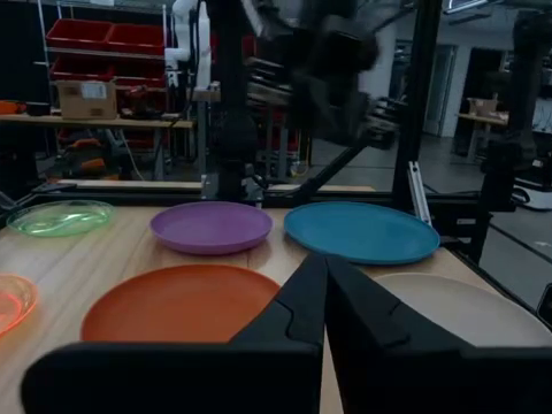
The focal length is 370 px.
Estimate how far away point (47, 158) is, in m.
3.489
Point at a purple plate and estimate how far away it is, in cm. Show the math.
Pixel: (207, 228)
Edges: (151, 228), (270, 228)
Span in the image = 270 − 151 = 119 px
Actual span ≈ 19.5 cm
Distance = focal length × actual span ÷ span in the image = 370 × 19.5 ÷ 119 = 60.6 cm
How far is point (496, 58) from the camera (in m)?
4.902
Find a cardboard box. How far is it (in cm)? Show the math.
Pixel: (87, 98)
Edges: (86, 82), (86, 119)
Span in the image = 119 − 82 = 37 px
Actual span ≈ 28.5 cm
Distance = focal length × actual span ÷ span in the image = 370 × 28.5 ÷ 37 = 285.0 cm
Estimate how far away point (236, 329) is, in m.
0.392
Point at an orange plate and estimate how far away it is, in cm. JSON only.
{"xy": [184, 304], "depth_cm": 43.0}
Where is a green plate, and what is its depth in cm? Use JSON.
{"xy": [59, 219], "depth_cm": 63.8}
